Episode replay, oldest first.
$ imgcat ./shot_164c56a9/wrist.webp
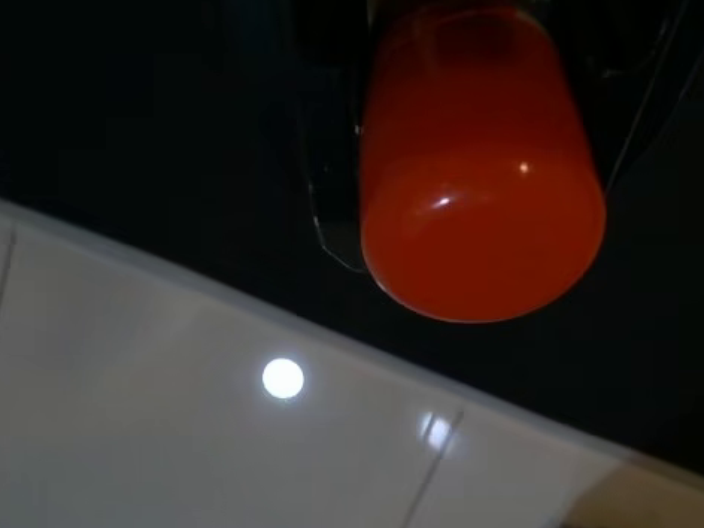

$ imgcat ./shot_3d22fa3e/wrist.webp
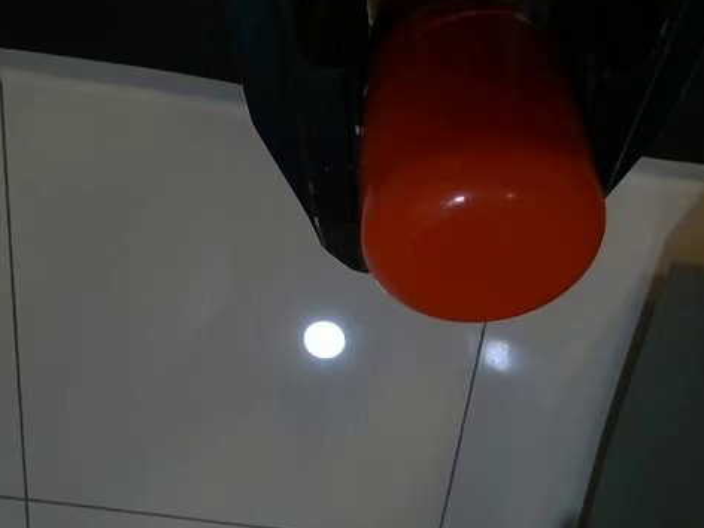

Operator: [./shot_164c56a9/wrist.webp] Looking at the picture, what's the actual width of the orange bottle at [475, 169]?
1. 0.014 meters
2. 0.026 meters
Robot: 2
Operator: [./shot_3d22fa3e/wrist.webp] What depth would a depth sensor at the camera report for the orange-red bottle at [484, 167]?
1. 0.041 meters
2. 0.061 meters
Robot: 2
